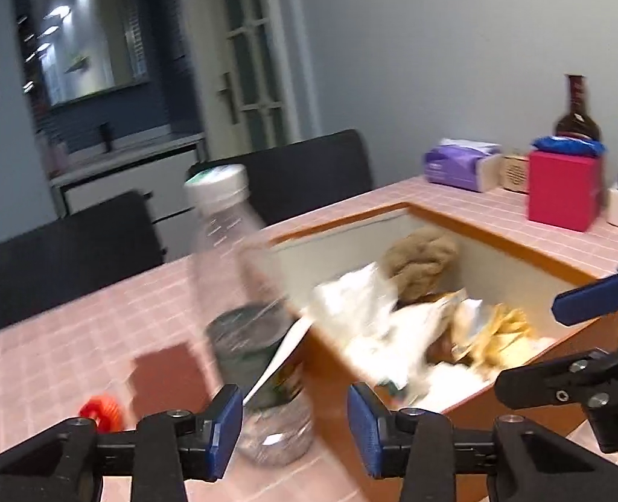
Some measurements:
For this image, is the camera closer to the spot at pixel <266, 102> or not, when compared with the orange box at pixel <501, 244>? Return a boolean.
False

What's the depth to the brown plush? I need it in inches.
Around 16.5 inches.

